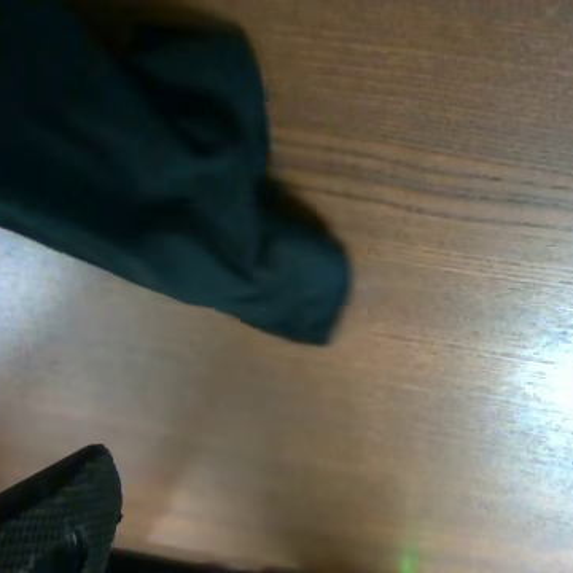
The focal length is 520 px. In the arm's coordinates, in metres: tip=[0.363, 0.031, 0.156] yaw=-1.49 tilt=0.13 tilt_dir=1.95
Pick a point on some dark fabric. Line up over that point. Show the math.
Dark fabric: at (97, 148)
Where the gripper would land: (410, 201)
Error right in the picture ≈ -0.145 m
Error up in the picture ≈ 0.023 m
Picture right, in the arm's axes = (cos(yaw), sin(yaw)) = (cos(-1.49), sin(-1.49)) = (0.081, -0.997)
Picture up, in the arm's axes = (-sin(yaw), cos(yaw)) = (0.997, 0.081)
Move = error right · picture right + error up · picture up = -0.145 · (0.081, -0.997) + 0.023 · (0.997, 0.081) = (0.011, 0.146) m
Target = tip + move = (0.363, 0.031) + (0.011, 0.146) = (0.374, 0.177) m
Distance to move = √(0.011² + 0.146²) = 0.146 m
Lined up before the move (within 0.02 m)? 0.146 ≥ 0.02, so no
